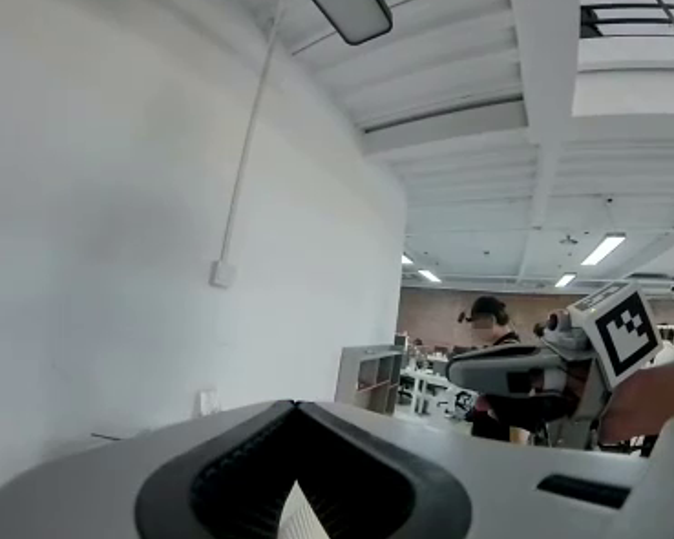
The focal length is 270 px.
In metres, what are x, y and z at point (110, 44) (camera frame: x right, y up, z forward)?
(-0.685, 0.715, 0.540)

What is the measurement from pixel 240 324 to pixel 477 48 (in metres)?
1.750

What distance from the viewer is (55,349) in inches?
19.95

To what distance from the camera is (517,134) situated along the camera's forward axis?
1.455m

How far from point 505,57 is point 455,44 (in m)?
0.270

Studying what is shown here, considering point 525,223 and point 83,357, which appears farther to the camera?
point 525,223

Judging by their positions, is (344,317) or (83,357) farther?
(344,317)

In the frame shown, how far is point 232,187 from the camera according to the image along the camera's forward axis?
3.320 feet

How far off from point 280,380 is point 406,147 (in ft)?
5.401

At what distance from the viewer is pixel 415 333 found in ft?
18.452

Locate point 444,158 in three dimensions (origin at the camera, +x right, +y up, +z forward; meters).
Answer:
(0.921, 0.931, 2.187)

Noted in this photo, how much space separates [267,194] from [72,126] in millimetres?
791

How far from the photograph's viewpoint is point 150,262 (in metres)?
0.751

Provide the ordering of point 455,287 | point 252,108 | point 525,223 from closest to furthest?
point 252,108 < point 525,223 < point 455,287

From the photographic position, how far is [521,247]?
419.4cm

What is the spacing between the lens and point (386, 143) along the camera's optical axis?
6.057 ft

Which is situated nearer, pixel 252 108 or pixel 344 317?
pixel 252 108

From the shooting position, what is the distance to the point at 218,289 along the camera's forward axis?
0.977 meters

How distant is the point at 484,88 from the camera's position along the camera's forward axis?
137.8 centimetres

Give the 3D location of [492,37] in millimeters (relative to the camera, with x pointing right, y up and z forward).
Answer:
(786, 1112, 1028)

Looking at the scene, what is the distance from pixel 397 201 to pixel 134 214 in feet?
7.437

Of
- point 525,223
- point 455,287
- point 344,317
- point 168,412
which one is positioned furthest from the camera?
point 455,287

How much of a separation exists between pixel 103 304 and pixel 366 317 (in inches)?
67.40
